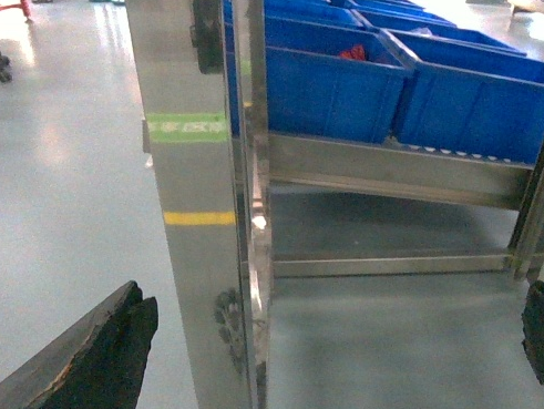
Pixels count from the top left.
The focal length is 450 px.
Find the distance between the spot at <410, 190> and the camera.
Approx. 919 mm

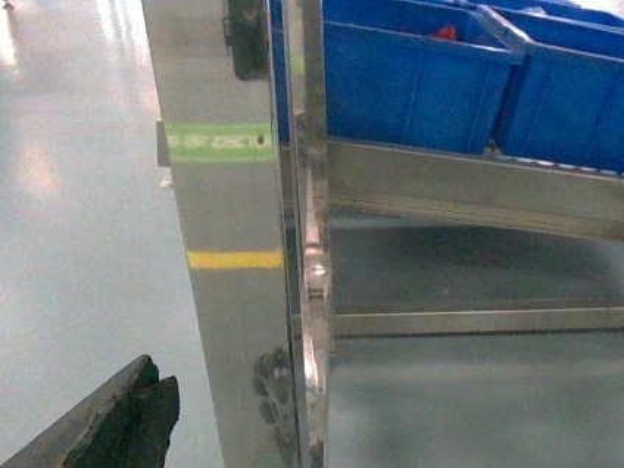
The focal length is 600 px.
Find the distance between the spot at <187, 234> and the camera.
Approx. 230 mm

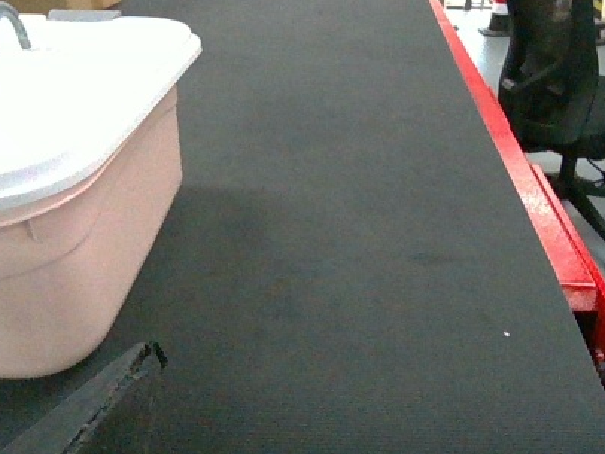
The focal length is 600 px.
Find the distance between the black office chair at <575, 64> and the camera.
Approx. 1543 mm

